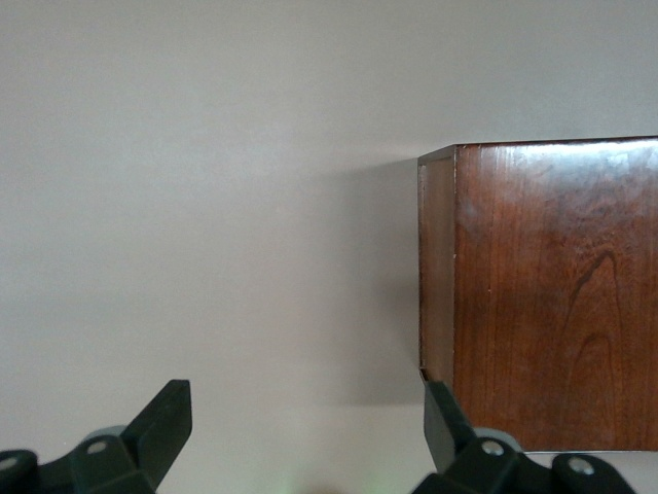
What advance is still needed to bring the fingertips level with the box at (555, 288), in inches? Reply in plain English.
Still 9.9 inches.
How should I move — left/right, up/down — so the gripper aims at the box at (555, 288), in inches? Reply in plain English.
The move is 9.6 inches to the right and 0.0 inches up.
